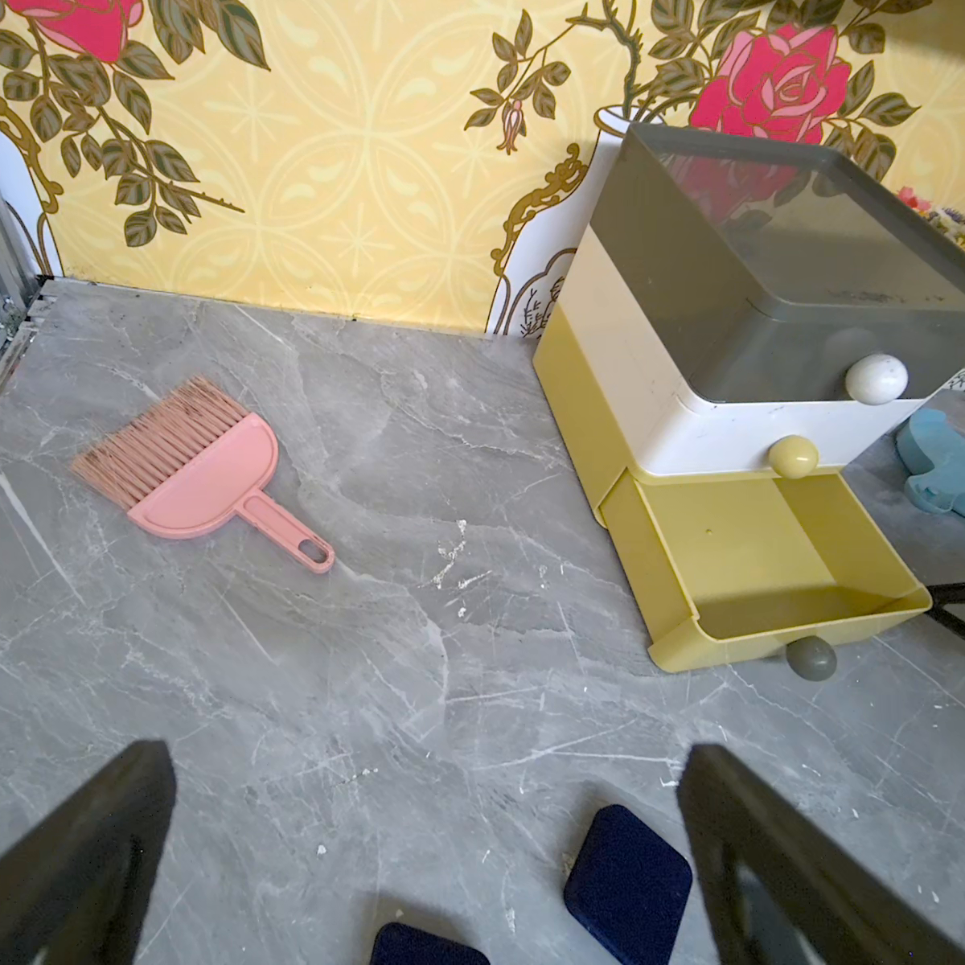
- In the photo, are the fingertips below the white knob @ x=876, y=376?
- yes
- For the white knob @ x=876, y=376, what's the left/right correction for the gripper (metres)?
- right by 0.261 metres
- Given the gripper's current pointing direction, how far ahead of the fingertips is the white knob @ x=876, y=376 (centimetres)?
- 23.3 centimetres
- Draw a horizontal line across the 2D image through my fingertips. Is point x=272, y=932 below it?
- yes
